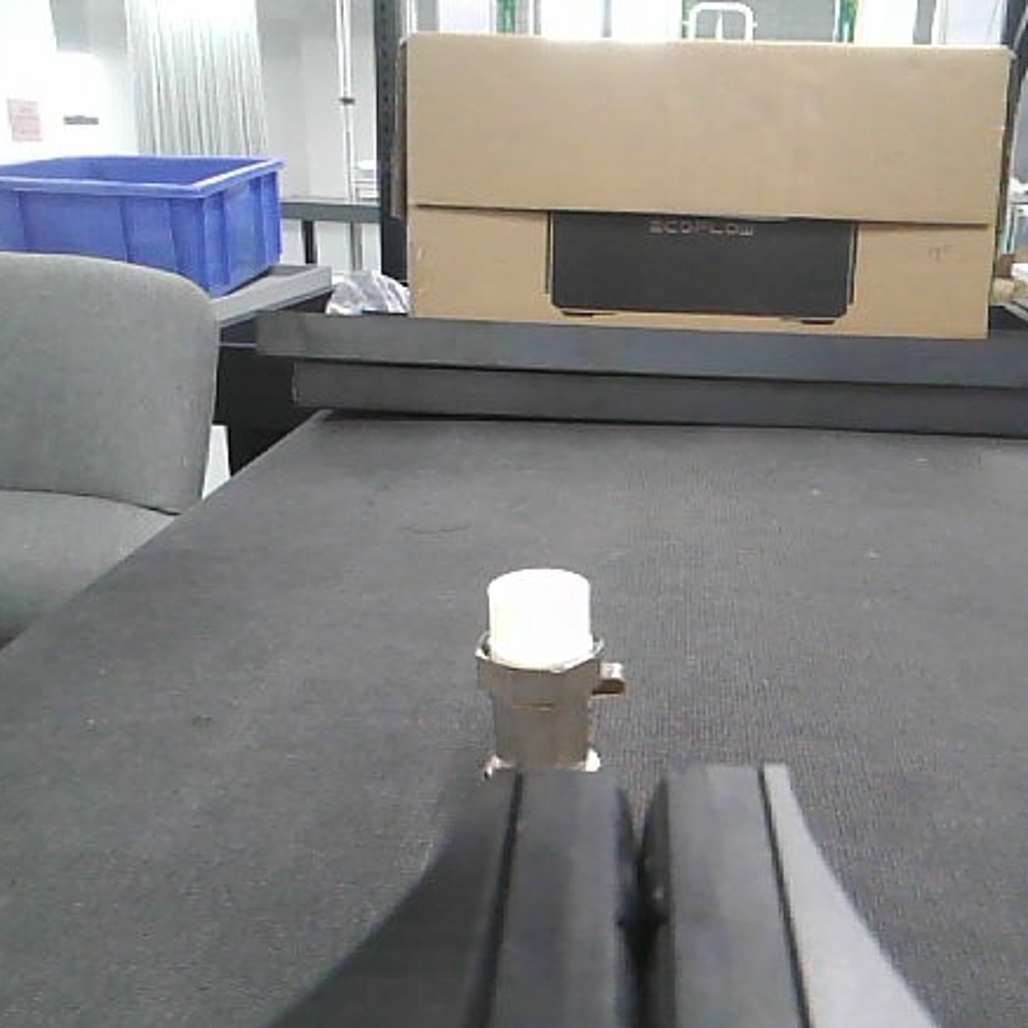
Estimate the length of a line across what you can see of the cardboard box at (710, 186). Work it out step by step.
Actual span ≈ 44.0 cm
Edge pixels: (409, 179), (999, 193)
Apparent span = √((999 - 409)² + (193 - 179)²) = 590 px
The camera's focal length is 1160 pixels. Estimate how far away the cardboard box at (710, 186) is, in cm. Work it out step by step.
Depth = focal length × actual span / apparent span = 1160 × 44.0 / 590 = 86.5 cm
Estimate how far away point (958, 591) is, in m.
0.614
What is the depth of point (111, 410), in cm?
113.0
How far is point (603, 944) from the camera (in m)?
0.081
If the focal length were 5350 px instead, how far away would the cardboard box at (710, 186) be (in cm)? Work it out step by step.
Depth = focal length × actual span / apparent span = 5350 × 44.0 / 590 = 399.0 cm
